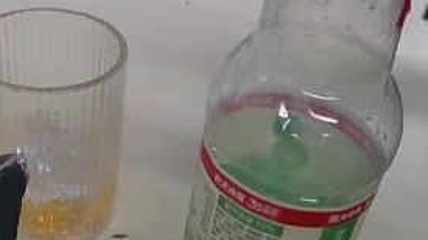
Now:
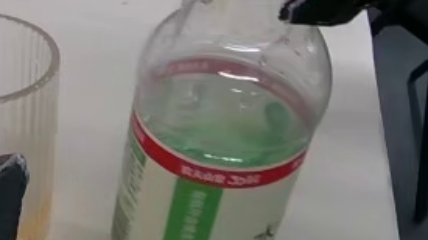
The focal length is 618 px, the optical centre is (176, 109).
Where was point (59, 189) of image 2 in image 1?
[124, 176]
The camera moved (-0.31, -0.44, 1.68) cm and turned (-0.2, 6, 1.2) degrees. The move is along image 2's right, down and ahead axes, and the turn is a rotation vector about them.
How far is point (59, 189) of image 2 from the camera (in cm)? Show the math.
In image 1: (124, 176)
Lens distortion: small
With the camera's turn undone = (124, 176) rotated by (0.2, -6, -1.2) degrees = (59, 177)
Disparity in y = 177 - 189 = -12 px
Pixels from centre = 177 - 109 = 68 px
Depth = (focal length * move down - pixels from centre * move ahead) / disparity = (618 * (-0.44) - 68 * 1.68) / (-12) = (-271.92 - 114.24) / (-12) = -386.16 / (-12) = 32.2 cm
